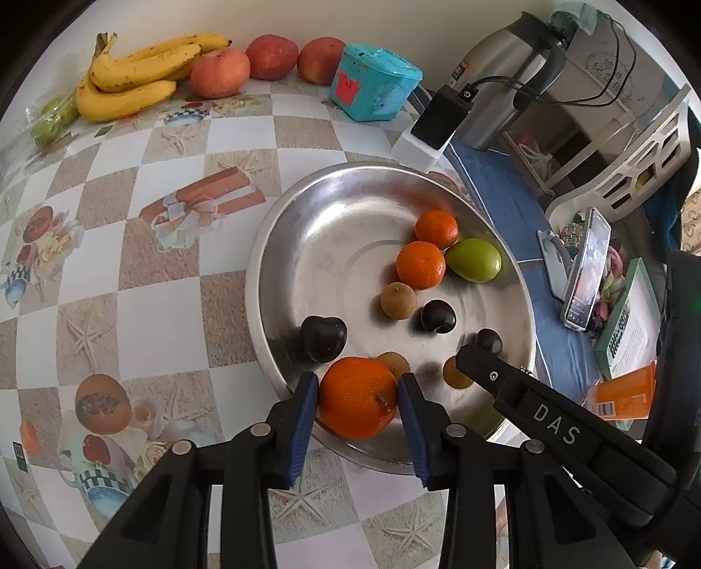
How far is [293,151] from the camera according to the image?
0.700 feet

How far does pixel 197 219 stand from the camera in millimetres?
166

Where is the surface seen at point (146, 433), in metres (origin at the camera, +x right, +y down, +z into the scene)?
(-0.126, 0.076, 0.114)

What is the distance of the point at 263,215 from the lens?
0.185 metres

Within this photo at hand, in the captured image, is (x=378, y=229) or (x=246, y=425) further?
(x=378, y=229)

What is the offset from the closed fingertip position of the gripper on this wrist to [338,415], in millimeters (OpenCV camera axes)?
(-7, 9, -27)

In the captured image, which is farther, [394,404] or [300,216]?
[300,216]

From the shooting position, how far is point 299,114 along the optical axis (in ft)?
0.774

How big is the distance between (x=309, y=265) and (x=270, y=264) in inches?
1.48

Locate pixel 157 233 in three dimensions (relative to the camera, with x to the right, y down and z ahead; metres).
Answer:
(-0.145, -0.055, 0.152)

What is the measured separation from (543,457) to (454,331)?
0.524 feet

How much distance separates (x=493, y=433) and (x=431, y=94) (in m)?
0.547

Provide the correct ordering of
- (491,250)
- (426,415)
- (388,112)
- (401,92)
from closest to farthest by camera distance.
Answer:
(426,415), (491,250), (401,92), (388,112)

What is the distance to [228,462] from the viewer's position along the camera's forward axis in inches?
2.24

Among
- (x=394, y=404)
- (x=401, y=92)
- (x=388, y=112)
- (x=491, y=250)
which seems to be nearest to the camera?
(x=394, y=404)

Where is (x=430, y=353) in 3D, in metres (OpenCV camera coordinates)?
(0.057, 0.034, 0.196)

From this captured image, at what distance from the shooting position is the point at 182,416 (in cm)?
12.7

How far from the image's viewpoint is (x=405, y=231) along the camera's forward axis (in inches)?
8.85

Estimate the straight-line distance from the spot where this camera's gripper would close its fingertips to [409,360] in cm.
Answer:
7.0

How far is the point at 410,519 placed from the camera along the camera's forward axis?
0.148 metres

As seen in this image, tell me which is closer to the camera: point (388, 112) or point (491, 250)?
point (491, 250)

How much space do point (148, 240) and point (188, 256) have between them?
0.127ft

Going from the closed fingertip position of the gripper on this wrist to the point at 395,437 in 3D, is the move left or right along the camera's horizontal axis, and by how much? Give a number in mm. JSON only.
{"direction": "right", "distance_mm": 27}

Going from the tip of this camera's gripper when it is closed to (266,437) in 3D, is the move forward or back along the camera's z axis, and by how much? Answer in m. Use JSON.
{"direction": "back", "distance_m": 0.061}

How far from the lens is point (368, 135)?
0.854 ft

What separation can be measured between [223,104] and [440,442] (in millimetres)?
345

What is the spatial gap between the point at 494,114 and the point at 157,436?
53.1cm
